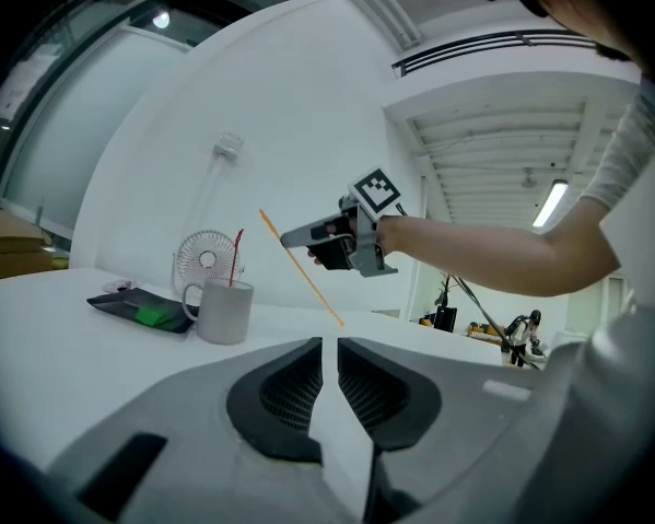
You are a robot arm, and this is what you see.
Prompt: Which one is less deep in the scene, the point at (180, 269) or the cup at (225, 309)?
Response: Looks like the cup at (225, 309).

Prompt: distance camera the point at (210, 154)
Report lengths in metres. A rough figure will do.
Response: Looks like 0.42 m.

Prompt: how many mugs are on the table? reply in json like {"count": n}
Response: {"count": 1}

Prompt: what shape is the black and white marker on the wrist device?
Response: it's square

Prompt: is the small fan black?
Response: no, the fan is white.

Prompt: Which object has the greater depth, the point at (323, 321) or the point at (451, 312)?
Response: The point at (451, 312) is further.

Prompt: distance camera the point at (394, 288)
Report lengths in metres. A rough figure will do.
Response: Around 1.43 m.

